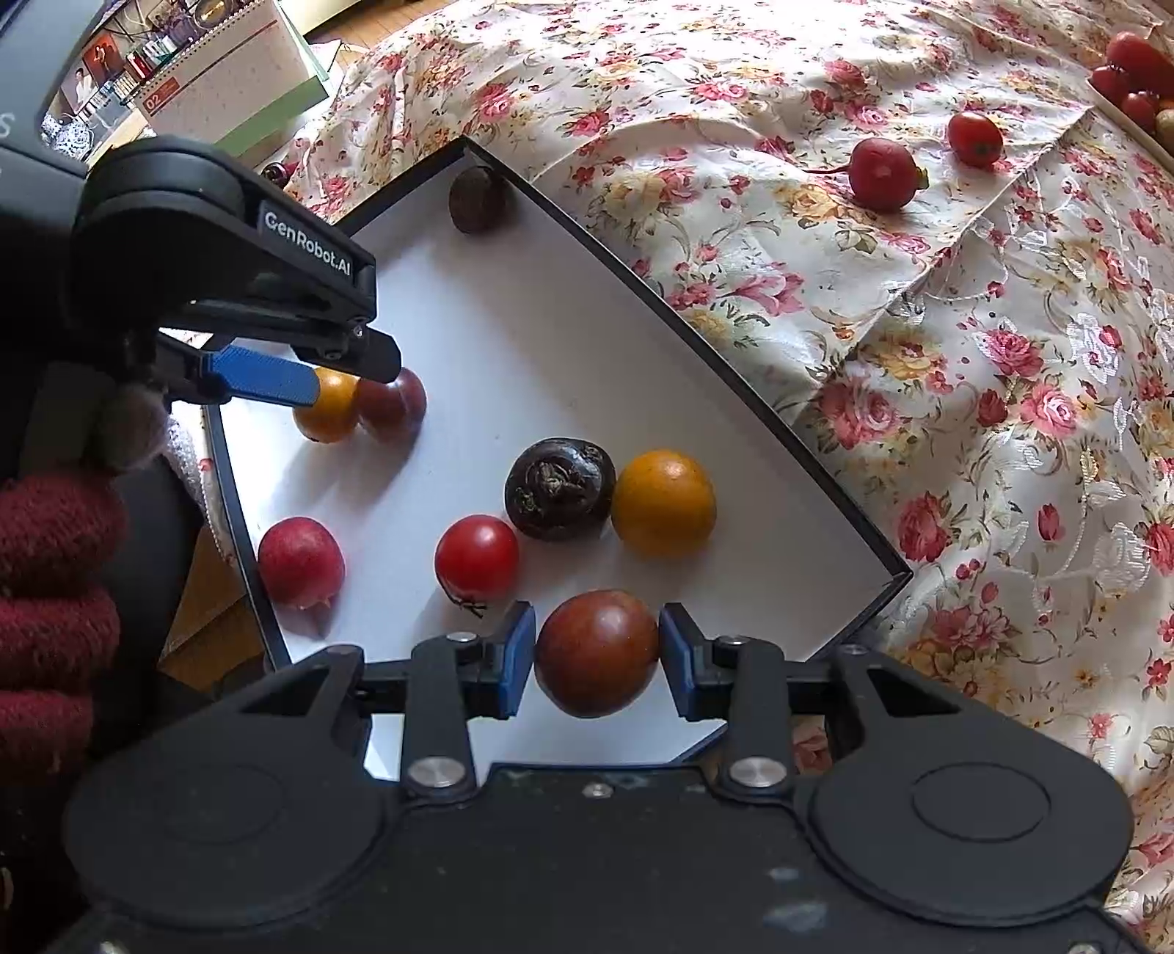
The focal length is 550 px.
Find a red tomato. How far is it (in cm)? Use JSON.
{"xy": [478, 556], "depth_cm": 19.7}
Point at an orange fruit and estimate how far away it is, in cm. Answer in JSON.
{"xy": [664, 502], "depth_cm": 18.4}
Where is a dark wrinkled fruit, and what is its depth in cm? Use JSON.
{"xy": [561, 487], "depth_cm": 19.9}
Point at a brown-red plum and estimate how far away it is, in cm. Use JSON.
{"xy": [595, 654], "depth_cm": 11.5}
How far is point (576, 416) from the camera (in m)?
0.234
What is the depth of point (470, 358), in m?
0.259
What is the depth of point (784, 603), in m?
0.190
